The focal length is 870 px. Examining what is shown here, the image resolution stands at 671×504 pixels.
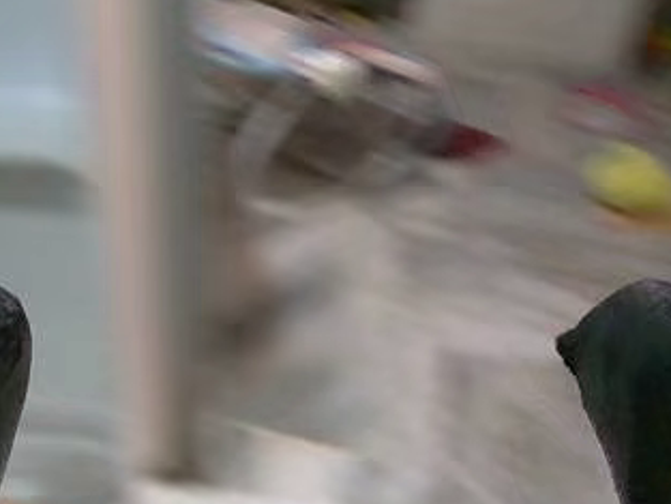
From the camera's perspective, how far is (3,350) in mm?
86

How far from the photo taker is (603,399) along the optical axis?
100 millimetres

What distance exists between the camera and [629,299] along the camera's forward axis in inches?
3.98

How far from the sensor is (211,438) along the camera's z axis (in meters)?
1.208

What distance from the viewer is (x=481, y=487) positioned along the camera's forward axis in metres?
1.189

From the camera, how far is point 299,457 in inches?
47.11

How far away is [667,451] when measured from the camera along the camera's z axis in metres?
0.087

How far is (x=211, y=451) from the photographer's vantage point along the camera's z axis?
118.6 centimetres

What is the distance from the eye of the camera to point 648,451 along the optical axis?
0.091 metres
